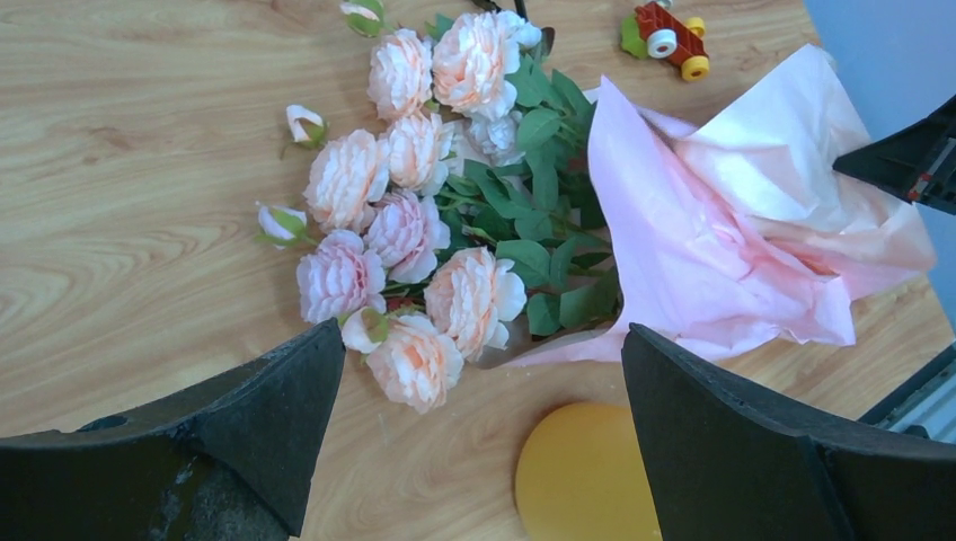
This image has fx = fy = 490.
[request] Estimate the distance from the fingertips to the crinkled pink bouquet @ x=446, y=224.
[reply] Distance is 212 mm.
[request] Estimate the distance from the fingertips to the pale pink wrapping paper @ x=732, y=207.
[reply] Distance is 385 mm.
